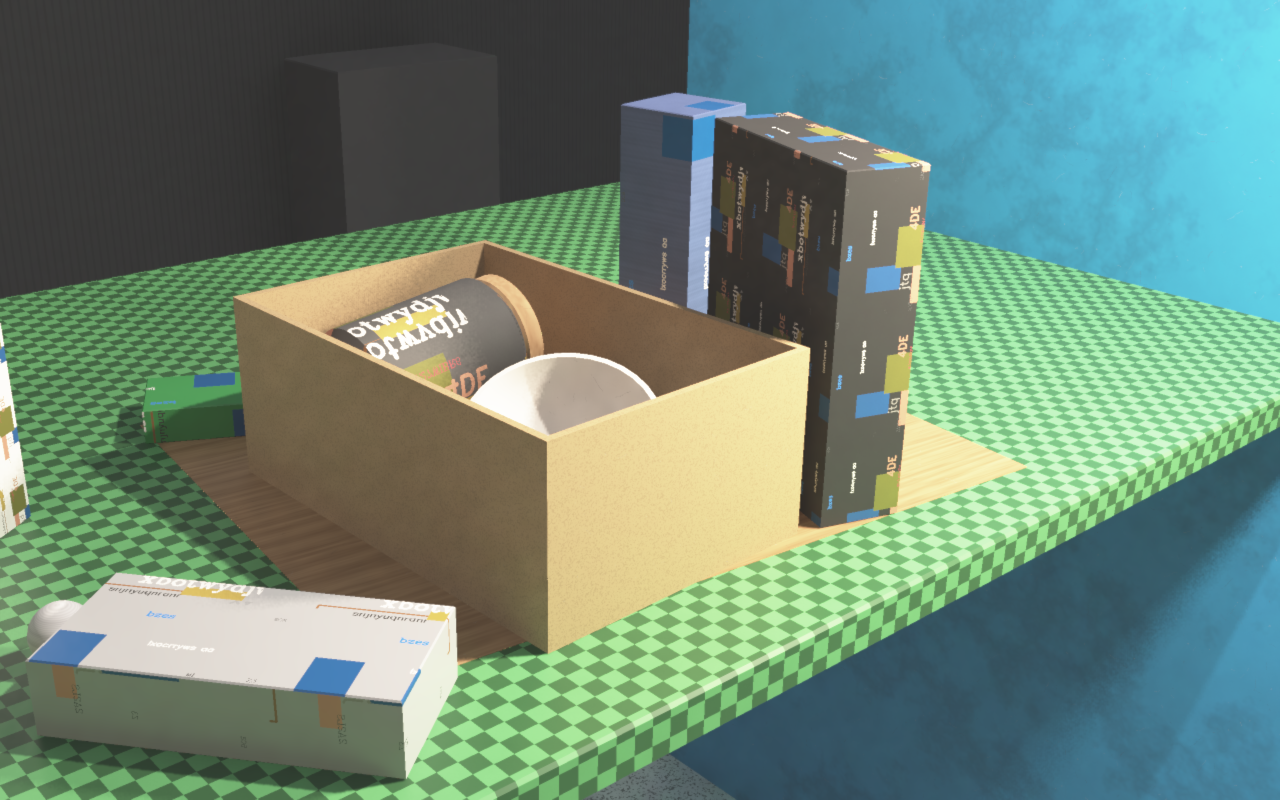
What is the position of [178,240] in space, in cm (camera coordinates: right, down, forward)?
(-118.7, -41.0, 366.0)

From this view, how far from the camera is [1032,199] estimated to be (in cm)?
141.9

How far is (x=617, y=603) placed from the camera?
0.76 m

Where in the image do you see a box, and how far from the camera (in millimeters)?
[248, 674], 639 millimeters

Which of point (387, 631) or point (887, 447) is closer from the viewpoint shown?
point (387, 631)

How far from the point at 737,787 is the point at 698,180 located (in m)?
1.16

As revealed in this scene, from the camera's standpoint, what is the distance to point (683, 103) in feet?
3.66

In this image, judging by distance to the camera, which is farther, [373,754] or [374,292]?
[374,292]

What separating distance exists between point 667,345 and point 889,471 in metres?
0.16

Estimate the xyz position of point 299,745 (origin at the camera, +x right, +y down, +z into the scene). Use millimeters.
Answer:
(-153, 155, 640)

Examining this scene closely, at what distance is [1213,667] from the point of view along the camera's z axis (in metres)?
1.39

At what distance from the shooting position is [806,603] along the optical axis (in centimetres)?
78.9

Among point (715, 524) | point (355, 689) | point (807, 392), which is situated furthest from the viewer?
point (807, 392)

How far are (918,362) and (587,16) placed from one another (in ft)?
12.33

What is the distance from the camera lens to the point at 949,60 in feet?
4.77

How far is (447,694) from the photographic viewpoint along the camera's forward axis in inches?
27.42

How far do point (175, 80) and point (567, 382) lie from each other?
2997 mm

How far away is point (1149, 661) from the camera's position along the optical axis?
1.45 m
